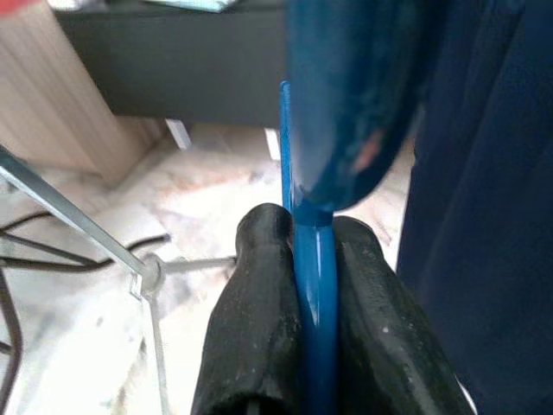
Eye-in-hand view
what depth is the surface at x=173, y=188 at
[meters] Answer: 1.207 metres.
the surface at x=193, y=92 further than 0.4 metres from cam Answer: Yes.
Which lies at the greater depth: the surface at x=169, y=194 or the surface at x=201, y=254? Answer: The surface at x=169, y=194.
